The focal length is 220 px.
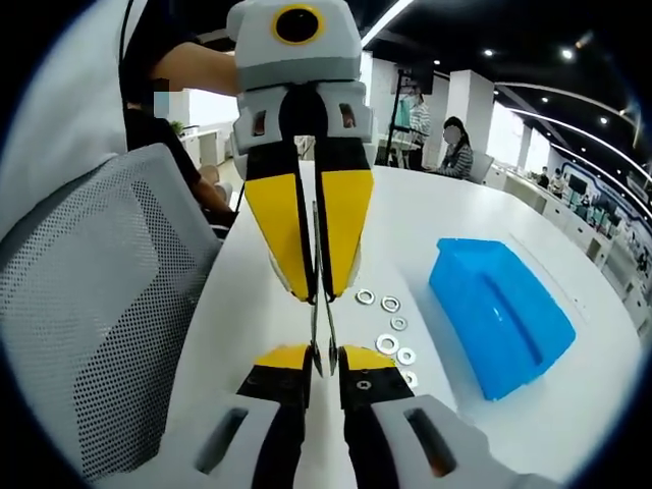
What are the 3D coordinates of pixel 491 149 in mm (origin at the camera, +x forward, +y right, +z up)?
(3480, 3779, 2298)

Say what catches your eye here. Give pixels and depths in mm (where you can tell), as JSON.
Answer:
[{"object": "tweezers", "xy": [331, 354]}, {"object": "blue container", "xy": [499, 317]}, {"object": "washers", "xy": [389, 302], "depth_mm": 200}]

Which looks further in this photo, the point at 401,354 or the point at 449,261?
the point at 449,261

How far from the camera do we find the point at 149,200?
17.0 cm

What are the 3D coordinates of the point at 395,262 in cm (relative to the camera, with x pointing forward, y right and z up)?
(25.2, 8.3, -1.6)

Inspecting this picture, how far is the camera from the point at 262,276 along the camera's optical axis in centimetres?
21.4

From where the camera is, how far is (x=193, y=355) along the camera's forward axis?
13.0 cm

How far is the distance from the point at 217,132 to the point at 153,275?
4.150m

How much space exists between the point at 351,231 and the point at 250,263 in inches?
7.17

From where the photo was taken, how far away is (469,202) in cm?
50.6

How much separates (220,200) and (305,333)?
27.94 inches

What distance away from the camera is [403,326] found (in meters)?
0.174

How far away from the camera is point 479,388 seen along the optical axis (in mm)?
115

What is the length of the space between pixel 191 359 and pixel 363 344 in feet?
0.454

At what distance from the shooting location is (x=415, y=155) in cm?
214.9

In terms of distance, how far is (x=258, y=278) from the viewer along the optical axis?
0.693ft

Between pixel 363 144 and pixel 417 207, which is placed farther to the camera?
pixel 417 207

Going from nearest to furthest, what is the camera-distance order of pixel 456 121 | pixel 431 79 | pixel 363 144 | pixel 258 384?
pixel 258 384, pixel 363 144, pixel 431 79, pixel 456 121
